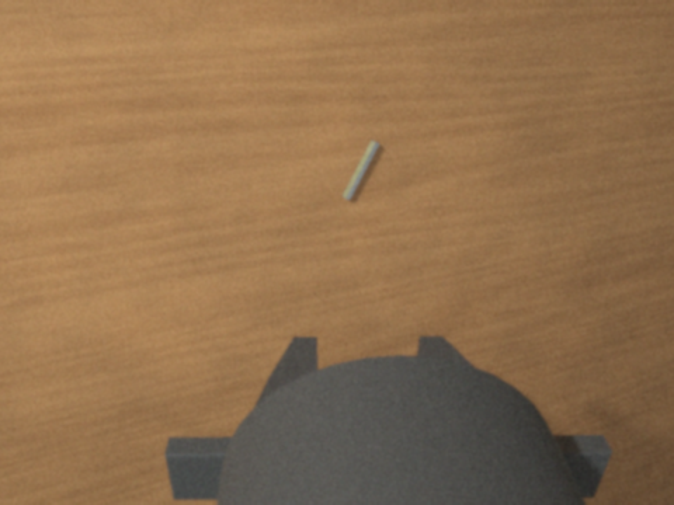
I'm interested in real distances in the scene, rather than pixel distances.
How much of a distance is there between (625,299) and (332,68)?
36.7 centimetres

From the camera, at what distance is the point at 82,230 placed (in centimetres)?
28.5

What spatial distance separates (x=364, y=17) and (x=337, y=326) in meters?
0.198

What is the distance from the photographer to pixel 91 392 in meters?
0.335

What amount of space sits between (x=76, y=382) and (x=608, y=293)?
0.428 metres

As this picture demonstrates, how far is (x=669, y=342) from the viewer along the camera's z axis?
1.936 feet

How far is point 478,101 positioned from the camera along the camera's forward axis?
348 mm

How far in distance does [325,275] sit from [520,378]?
0.805 ft

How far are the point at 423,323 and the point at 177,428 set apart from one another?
189 mm

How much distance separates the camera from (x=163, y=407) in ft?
1.194

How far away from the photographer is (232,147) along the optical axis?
0.975ft

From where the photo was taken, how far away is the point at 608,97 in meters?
0.390

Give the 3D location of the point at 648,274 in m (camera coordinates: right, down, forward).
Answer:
(0.272, 0.019, 0.514)

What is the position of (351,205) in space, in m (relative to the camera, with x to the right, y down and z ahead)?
(0.009, -0.029, 0.347)

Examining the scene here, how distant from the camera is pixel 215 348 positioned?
0.358 meters

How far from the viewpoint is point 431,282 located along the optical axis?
40.8 cm

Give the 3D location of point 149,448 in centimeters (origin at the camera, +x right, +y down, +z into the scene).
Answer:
(-12.6, 13.1, 37.6)
